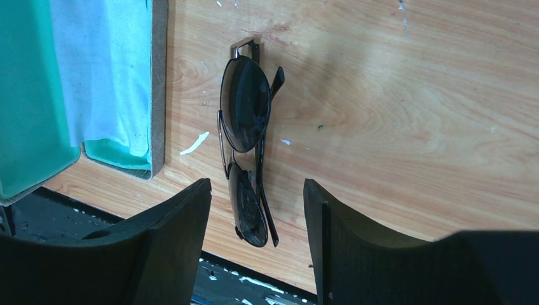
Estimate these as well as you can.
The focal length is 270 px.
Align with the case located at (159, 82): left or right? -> Going by the photo, left.
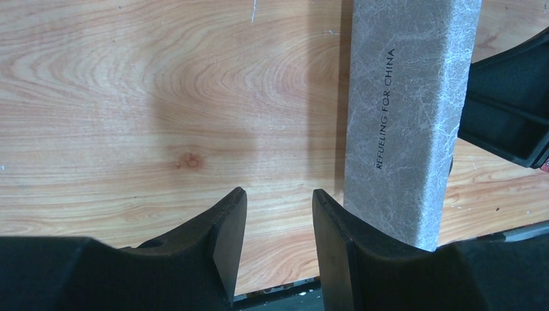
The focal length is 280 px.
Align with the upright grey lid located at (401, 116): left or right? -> Going by the photo, right.
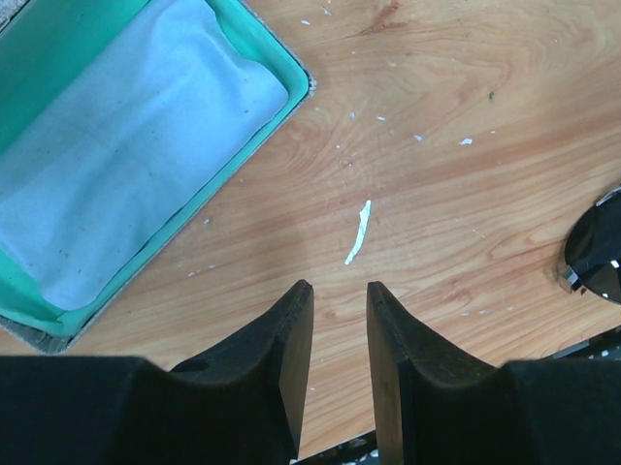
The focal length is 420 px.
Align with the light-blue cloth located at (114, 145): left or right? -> Going by the photo, left.
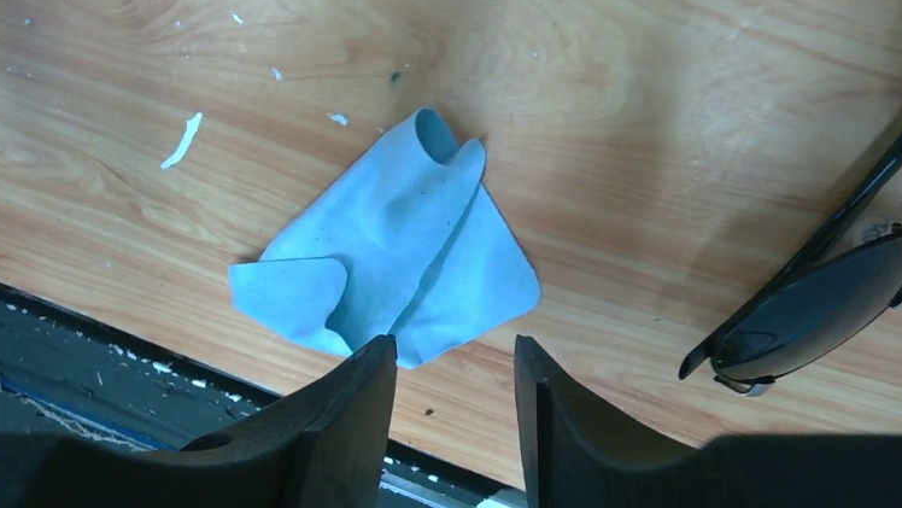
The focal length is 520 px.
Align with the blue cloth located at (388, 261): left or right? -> Going by the photo, left.
